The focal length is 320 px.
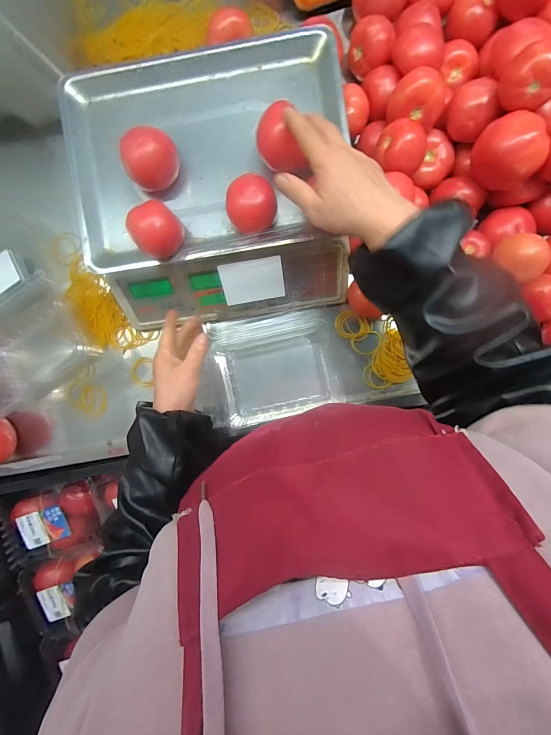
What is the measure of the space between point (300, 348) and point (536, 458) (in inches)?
12.87

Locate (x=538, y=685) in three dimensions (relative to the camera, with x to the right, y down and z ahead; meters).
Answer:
(0.110, 0.133, 0.134)

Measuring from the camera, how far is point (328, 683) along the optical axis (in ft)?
0.492

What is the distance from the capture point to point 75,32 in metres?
0.440

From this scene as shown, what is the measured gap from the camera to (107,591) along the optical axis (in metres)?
0.309

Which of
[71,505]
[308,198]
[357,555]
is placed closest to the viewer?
[357,555]

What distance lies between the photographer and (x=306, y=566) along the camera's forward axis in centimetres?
18.7

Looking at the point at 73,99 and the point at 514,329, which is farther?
the point at 73,99

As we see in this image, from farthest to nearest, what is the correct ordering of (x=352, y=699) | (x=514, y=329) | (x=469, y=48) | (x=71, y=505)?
(x=71, y=505), (x=469, y=48), (x=514, y=329), (x=352, y=699)

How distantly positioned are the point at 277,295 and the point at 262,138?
173 mm

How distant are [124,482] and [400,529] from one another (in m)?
0.300

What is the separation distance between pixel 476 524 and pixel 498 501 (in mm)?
19

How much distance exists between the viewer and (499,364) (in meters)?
0.262

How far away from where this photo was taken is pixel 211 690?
151 millimetres

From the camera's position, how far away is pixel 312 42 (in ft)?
1.224

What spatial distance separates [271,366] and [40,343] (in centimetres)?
36.7

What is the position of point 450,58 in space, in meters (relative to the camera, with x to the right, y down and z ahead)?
(0.233, -0.411, 0.429)

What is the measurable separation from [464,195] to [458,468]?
15.24 inches

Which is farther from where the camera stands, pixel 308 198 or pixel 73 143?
pixel 73 143

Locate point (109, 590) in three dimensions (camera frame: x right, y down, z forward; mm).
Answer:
(-160, 214, 309)

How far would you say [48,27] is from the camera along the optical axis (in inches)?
15.66

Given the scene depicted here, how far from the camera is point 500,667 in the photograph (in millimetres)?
142

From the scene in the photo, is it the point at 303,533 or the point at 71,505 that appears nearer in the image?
the point at 303,533
